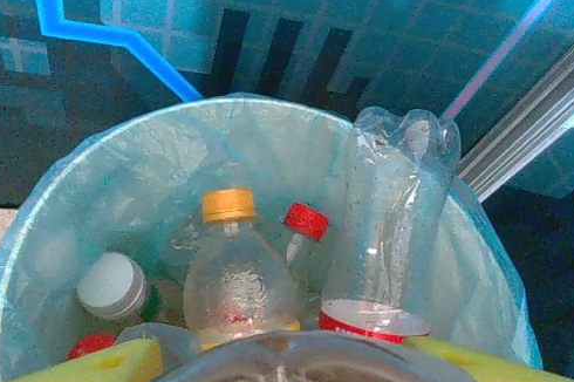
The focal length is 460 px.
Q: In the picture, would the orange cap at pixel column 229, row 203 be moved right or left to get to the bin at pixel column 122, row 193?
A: Left
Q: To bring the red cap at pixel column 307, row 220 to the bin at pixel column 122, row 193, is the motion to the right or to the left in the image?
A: Left
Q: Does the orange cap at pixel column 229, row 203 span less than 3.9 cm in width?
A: Yes
